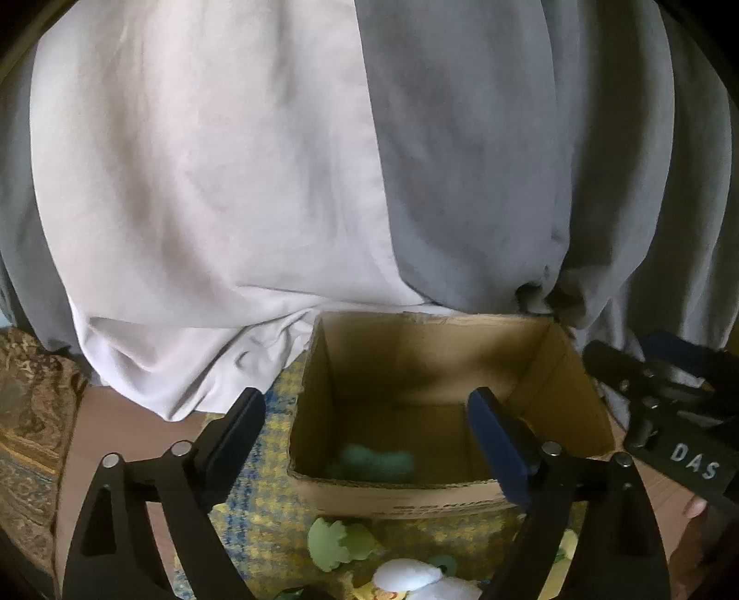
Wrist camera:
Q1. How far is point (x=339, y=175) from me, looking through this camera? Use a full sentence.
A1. The estimated depth of point (x=339, y=175) from the camera is 271 mm.

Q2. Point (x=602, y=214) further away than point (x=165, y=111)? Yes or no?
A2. yes

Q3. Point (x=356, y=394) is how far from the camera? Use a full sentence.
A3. Point (x=356, y=394) lies at roughly 320 mm from the camera.

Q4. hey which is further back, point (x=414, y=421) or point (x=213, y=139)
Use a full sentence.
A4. Between point (x=414, y=421) and point (x=213, y=139), the object deeper in the scene is point (x=414, y=421).

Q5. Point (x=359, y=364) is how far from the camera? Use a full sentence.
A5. The photo places point (x=359, y=364) at a depth of 286 mm.

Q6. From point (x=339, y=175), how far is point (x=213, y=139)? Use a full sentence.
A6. The 3D distance between point (x=339, y=175) and point (x=213, y=139) comes to 135 mm.

